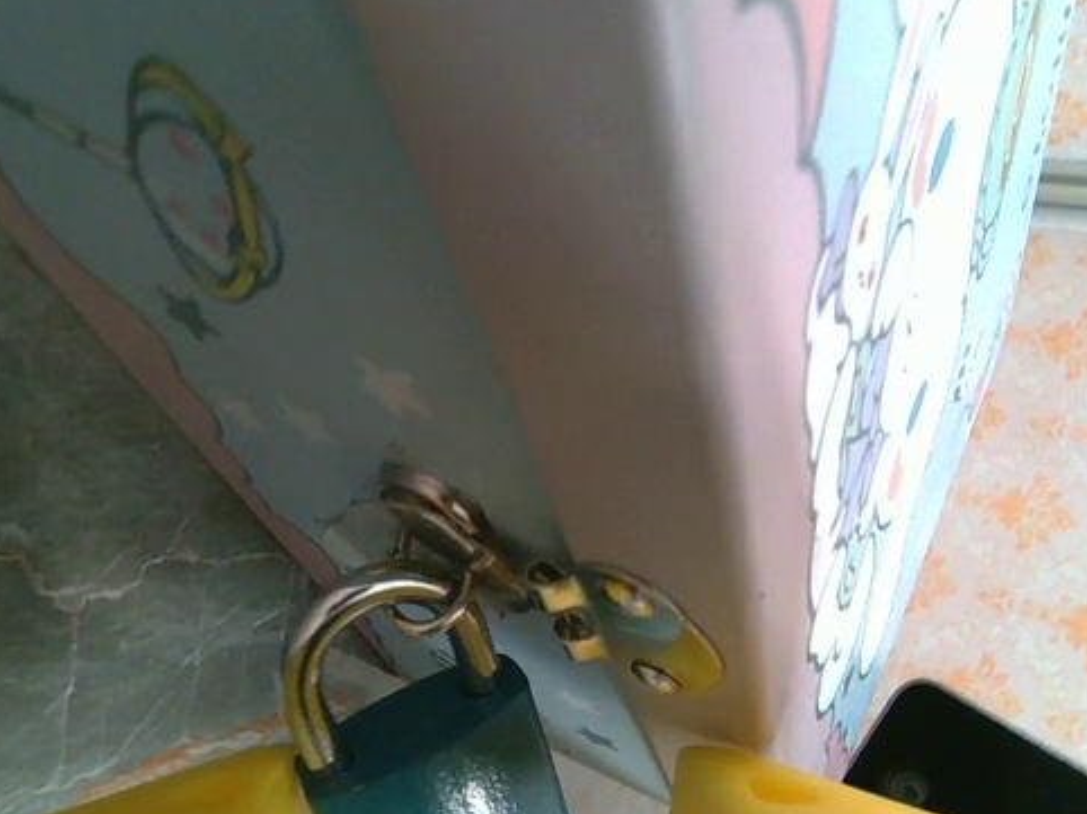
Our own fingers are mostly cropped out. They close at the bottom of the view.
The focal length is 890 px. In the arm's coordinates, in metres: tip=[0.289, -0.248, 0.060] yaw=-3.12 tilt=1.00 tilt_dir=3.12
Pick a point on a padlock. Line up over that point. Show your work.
Padlock: at (449, 808)
Going straight down, the gripper lands at: (491, 790)
Gap right in the image ≈ -0.006 m
Gap up in the image ≈ 0.003 m
Image right, in the arm's axes = (cos(yaw), sin(yaw)) = (cos(-3.12), sin(-3.12)) = (-1.000, -0.022)
Image up, in the arm's axes = (-sin(yaw), cos(yaw)) = (0.022, -1.000)
Move = gap right × image right + gap up × image up = -0.006 × (-1.000, -0.022) + 0.003 × (0.022, -1.000) = (0.006, -0.003) m
Target = tip + move = (0.289, -0.248) + (0.006, -0.003) = (0.295, -0.251) m
Length of the move = √(0.006² + (-0.003)²) = 0.007 m
Lined up before the move (within 0.02 m)? 0.007 < 0.02, so yes
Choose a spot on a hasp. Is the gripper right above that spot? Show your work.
Hasp: at (616, 621)
Going straight down, the gripper lands at: (491, 790)
Gap right in the image ≈ 0.007 m
Gap up in the image ≈ 0.022 m
Image right, in the arm's axes = (cos(yaw), sin(yaw)) = (cos(-3.12), sin(-3.12)) = (-1.000, -0.022)
Image up, in the arm's axes = (-sin(yaw), cos(yaw)) = (0.022, -1.000)
Move = gap right × image right + gap up × image up = 0.007 × (-1.000, -0.022) + 0.022 × (0.022, -1.000) = (-0.007, -0.022) m
Target = tip + move = (0.289, -0.248) + (-0.007, -0.022) = (0.282, -0.270) m
Length of the move = √((-0.007)² + (-0.022)²) = 0.023 m
Lined up (within 0.02 m)? 0.023 ≥ 0.02, so no
